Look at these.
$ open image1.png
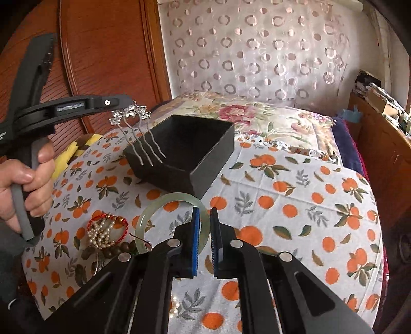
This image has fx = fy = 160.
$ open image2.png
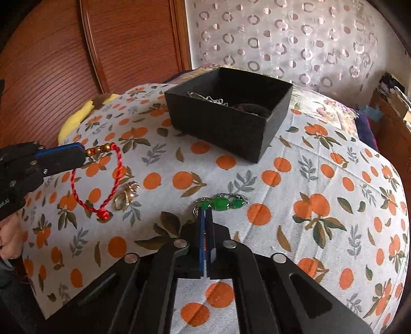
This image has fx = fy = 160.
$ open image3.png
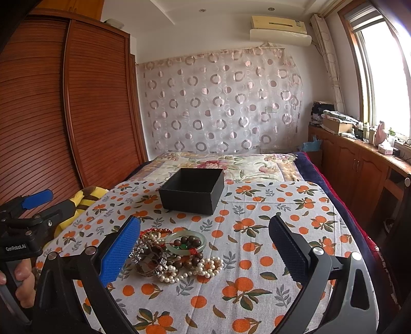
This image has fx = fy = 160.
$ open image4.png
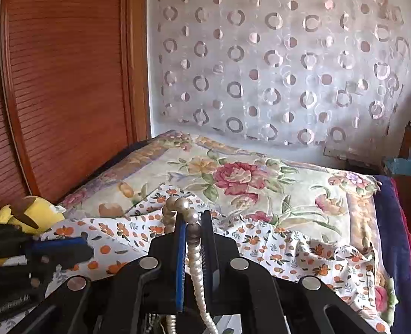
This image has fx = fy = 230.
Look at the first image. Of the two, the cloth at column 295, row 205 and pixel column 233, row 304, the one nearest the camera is pixel column 233, row 304.
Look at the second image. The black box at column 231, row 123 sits 5.6 inches from the camera.
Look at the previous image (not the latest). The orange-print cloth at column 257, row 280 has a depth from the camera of 7.1 inches.
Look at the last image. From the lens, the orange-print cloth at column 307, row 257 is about 25.8 inches away.
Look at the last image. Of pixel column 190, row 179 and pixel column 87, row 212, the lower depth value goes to pixel column 87, row 212.
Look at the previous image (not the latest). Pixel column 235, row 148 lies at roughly 88.0 inches from the camera.
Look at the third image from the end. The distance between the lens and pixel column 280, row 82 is 7.1 inches.
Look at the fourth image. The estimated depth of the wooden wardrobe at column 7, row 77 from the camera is 21.8 inches.
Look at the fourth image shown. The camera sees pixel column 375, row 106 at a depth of 58.6 inches.
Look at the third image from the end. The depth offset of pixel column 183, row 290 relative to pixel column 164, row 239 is -1.1 inches.
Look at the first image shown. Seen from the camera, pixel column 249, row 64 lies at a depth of 59.7 inches.
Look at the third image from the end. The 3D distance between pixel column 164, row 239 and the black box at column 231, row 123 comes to 4.7 inches.
